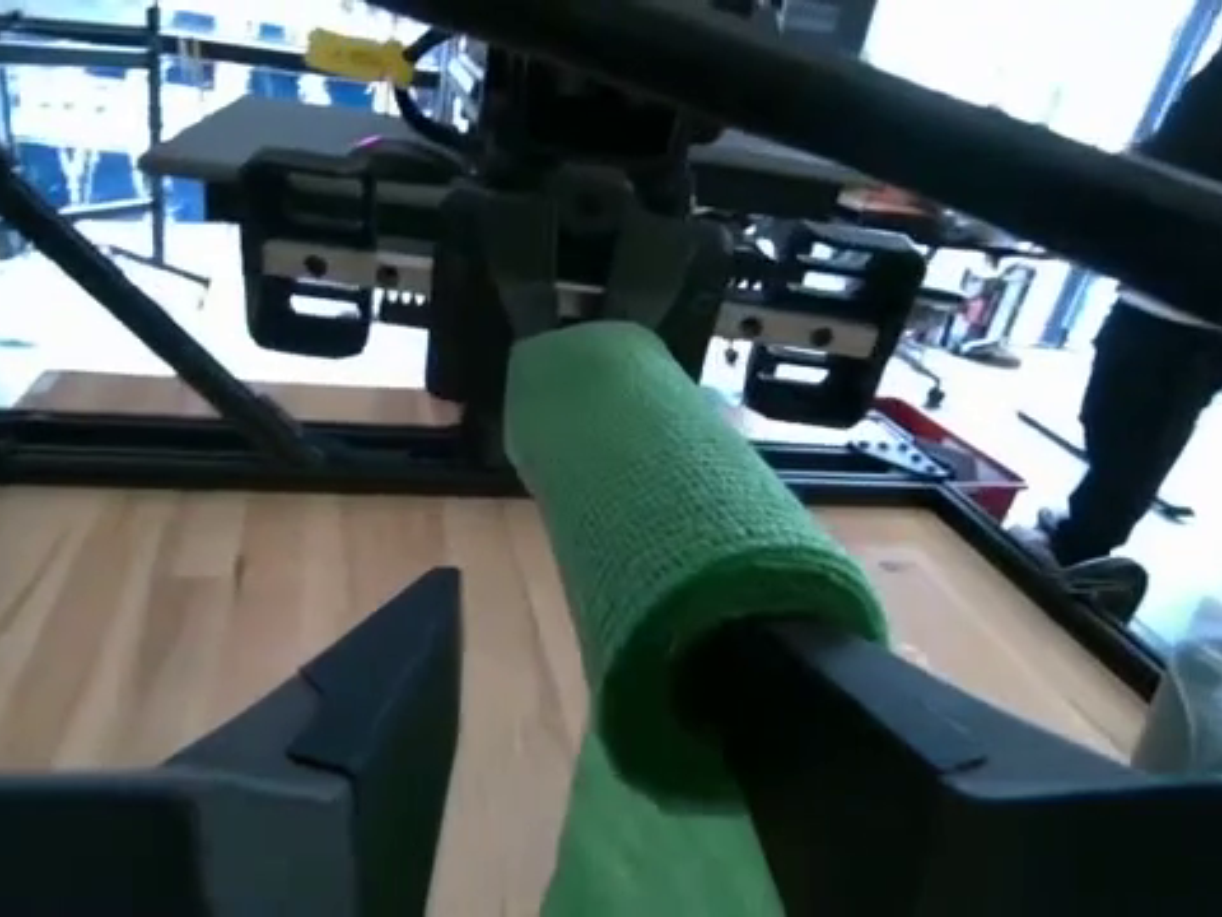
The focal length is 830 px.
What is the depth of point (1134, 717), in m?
0.471
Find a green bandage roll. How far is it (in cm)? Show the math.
Position in the image: (693, 548)
Edges: (578, 627), (875, 599)
Apparent span = √((875 − 578)² + (627 − 599)²) = 298 px
Actual span ≈ 3.2 cm
Depth = focal length × actual span ÷ apparent span = 830 × 3.2 ÷ 298 = 8.9 cm
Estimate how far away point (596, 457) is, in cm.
11.1
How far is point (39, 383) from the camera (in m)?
0.644
